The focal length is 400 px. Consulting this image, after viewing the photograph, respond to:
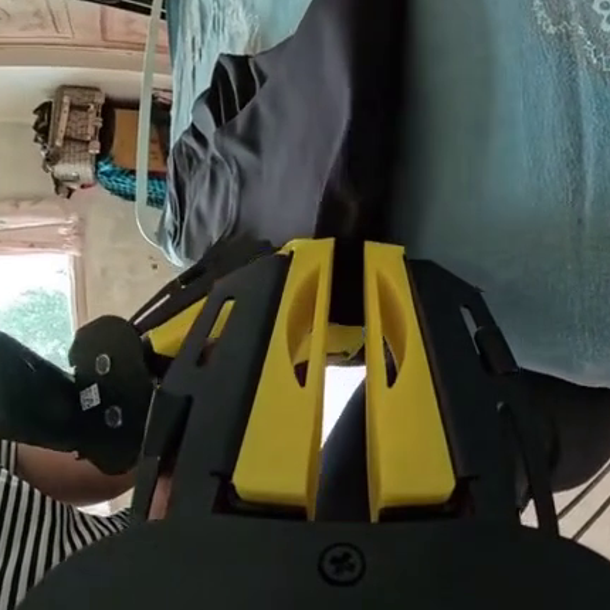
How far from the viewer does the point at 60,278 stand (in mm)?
2606

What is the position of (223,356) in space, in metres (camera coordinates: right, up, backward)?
(-0.017, -0.011, -0.084)

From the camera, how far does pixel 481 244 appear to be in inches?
5.64

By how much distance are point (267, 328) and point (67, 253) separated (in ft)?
9.499

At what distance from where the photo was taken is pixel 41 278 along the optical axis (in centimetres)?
254.9

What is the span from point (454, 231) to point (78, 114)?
224.3 cm

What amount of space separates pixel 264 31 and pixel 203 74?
1.101 ft

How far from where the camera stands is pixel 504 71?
0.121 metres

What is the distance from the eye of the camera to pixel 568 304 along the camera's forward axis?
0.367 feet

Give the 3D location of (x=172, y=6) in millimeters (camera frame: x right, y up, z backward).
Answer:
(-386, 794, -863)

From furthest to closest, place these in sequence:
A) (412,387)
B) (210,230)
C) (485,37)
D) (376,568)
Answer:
(210,230), (485,37), (412,387), (376,568)

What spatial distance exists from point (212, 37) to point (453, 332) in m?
0.686

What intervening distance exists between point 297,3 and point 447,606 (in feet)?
1.256

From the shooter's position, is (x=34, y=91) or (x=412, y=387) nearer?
(x=412, y=387)

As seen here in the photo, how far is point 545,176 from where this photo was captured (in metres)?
0.113

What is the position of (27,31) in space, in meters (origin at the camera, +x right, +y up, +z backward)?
(-1.232, 1.103, -1.214)

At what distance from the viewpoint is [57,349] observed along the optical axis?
2.733 meters

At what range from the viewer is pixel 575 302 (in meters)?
0.109

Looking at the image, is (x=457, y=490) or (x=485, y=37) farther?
(x=485, y=37)

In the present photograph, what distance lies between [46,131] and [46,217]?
2.474 feet

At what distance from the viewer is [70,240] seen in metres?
2.458

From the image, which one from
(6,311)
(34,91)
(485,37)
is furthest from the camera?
(6,311)
